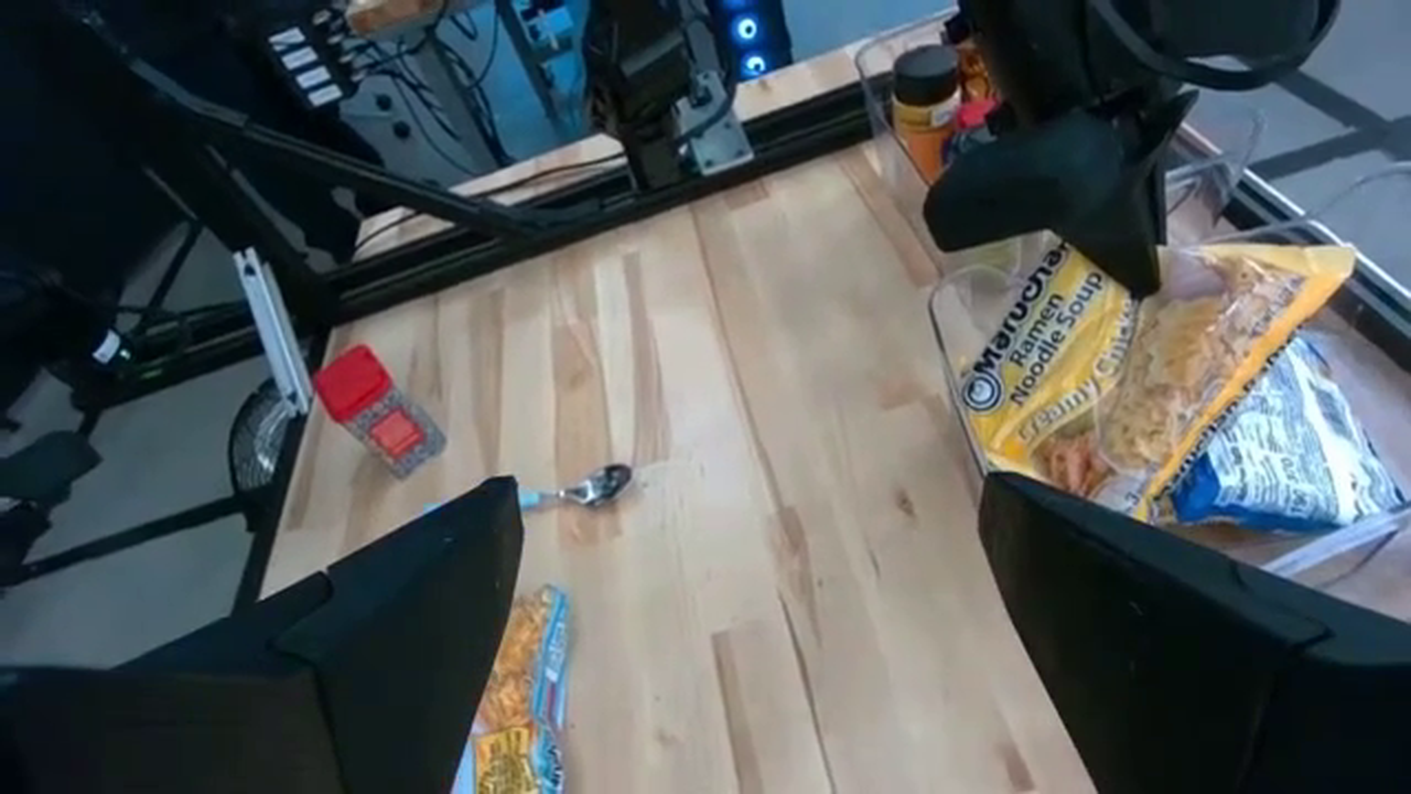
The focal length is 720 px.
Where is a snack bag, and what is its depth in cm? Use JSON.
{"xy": [1110, 373], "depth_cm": 32.3}
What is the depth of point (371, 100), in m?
2.353
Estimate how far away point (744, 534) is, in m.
0.433
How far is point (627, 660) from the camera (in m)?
0.404
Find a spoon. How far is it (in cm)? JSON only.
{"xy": [600, 488], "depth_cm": 47.9}
